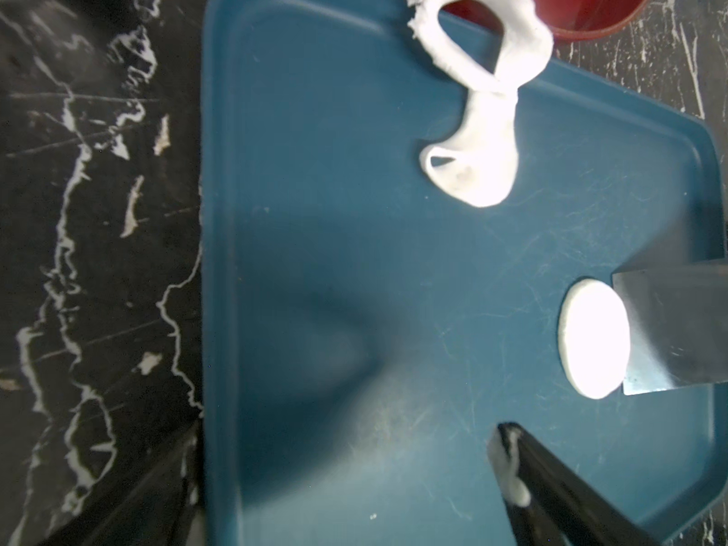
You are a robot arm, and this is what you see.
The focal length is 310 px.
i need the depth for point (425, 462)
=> about 137 millimetres
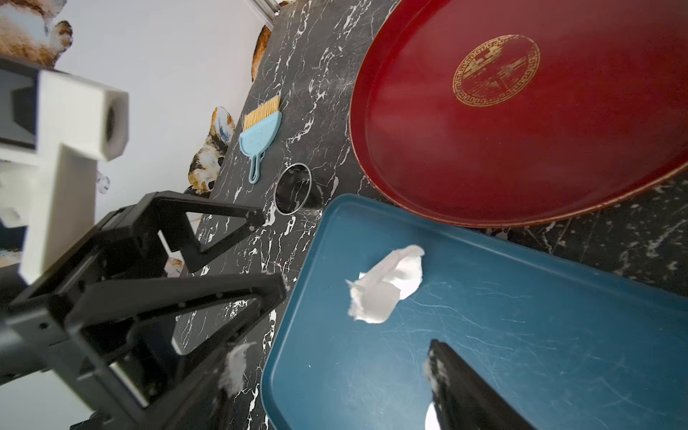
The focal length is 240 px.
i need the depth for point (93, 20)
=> about 428 millimetres
